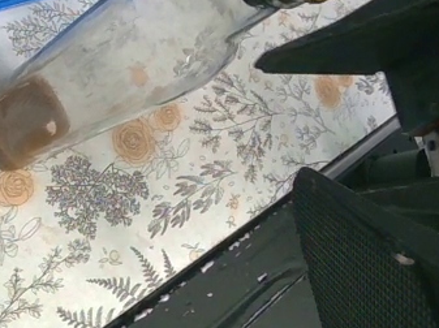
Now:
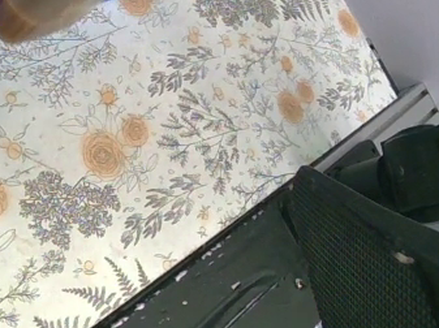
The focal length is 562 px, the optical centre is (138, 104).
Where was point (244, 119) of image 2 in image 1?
[279, 102]
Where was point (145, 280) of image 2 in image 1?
[171, 271]
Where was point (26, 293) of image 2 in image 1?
[50, 283]
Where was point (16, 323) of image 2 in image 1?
[39, 314]
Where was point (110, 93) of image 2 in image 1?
[141, 73]
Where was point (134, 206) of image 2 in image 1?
[163, 194]
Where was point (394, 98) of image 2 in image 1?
hidden
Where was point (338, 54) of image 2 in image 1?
hidden
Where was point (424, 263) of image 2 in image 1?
on the gripper
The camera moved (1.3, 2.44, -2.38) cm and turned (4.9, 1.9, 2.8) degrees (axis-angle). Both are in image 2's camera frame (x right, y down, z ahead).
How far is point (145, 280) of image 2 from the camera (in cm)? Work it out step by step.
In image 1: (171, 271)
Lens distortion: small
Without the rotation = (171, 271) rotated by (-4.9, -1.9, -2.8) degrees = (163, 323)
Shift in y = 323 − 280 = 43 px
Pixels from centre = 323 − 104 = 219 px
Depth = (focal length × move down − pixels from centre × move ahead) ÷ shift = (562 × 2.44 − 219 × (-2.38)) ÷ 43 = (1371.28 − (-521.22)) ÷ 43 = 1892.5 ÷ 43 = 44.0 cm
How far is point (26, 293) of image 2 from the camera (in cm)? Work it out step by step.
In image 1: (50, 283)
Lens distortion: small
Without the rotation = (50, 283) rotated by (-4.9, -1.9, -2.8) degrees = (38, 344)
Shift in y = 344 − 293 = 51 px
Pixels from centre = 344 − 104 = 240 px
Depth = (focal length × move down − pixels from centre × move ahead) ÷ shift = (562 × 2.44 − 240 × (-2.38)) ÷ 51 = (1371.28 − (-571.2)) ÷ 51 = 1942.48 ÷ 51 = 38.1 cm
